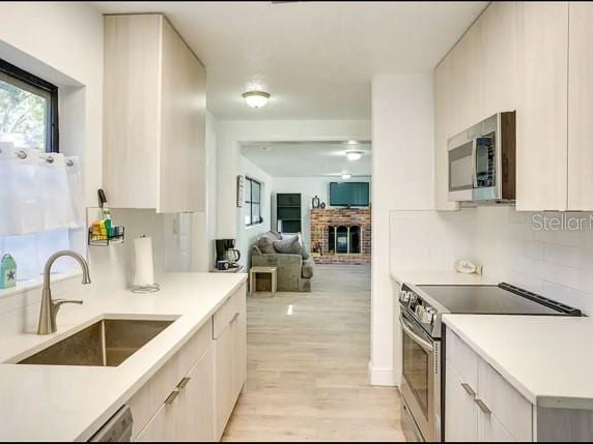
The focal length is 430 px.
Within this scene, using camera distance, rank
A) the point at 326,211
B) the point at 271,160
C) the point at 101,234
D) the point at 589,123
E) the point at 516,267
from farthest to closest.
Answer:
1. the point at 326,211
2. the point at 271,160
3. the point at 516,267
4. the point at 101,234
5. the point at 589,123

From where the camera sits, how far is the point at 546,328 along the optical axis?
60.7 inches

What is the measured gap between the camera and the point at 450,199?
243 cm

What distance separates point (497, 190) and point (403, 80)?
1.47 meters

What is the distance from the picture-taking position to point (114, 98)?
6.49 feet

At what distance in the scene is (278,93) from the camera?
132 inches

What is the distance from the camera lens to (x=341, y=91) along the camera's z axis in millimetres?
3286

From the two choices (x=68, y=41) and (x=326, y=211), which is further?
(x=326, y=211)

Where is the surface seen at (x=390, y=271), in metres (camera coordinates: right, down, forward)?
(0.65, 0.35, 2.99)

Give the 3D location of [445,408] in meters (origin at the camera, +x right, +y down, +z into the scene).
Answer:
(0.45, 0.57, 1.31)

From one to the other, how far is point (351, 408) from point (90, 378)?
66 centimetres

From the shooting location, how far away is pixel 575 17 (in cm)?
60

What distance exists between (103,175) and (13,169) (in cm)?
52

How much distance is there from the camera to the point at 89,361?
164cm

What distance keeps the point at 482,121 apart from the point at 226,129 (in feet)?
10.2

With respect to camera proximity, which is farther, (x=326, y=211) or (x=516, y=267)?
(x=326, y=211)

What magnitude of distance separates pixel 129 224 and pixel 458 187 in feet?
5.87

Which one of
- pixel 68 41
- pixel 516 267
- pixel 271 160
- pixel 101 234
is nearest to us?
pixel 68 41

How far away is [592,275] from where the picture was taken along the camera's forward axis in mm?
1675

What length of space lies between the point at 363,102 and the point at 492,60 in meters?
1.77

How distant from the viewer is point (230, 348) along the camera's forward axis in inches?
91.6

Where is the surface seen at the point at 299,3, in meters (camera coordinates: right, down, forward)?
(0.00, -0.28, 0.54)

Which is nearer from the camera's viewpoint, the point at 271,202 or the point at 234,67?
the point at 234,67
